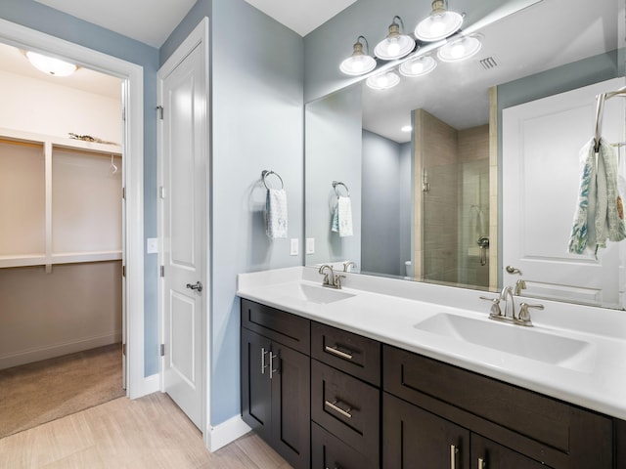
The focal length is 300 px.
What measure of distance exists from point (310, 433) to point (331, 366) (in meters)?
0.37

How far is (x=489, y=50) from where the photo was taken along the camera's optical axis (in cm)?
134

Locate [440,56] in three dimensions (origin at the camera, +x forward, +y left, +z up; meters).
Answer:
(1.49, -0.63, 0.88)

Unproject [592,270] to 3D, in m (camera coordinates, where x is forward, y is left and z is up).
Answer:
(1.10, -1.02, -0.13)

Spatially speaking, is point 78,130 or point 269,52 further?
point 78,130

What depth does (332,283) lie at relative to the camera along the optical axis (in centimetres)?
192

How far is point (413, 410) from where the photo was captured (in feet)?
3.25

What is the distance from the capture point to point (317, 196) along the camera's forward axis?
7.00 ft

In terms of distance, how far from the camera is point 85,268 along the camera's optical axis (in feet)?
9.89

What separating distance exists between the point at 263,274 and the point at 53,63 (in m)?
2.34

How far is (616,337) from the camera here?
1.03m

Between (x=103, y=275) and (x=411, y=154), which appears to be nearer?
(x=411, y=154)

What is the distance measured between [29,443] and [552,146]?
3030mm

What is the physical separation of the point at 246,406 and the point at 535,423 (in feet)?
4.83

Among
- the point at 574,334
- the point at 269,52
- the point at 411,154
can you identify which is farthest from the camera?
the point at 269,52

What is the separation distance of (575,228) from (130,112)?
8.54 ft

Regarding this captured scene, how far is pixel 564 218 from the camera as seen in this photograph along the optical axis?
1.15 meters

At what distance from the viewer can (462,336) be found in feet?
4.15

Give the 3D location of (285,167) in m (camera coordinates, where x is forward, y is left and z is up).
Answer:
(2.06, 0.19, 0.46)

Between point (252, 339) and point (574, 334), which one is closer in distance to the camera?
point (574, 334)

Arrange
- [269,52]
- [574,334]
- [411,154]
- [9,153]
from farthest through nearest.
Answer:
1. [9,153]
2. [269,52]
3. [411,154]
4. [574,334]

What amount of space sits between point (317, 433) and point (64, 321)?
9.40 ft

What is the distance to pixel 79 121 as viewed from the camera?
3.00 m
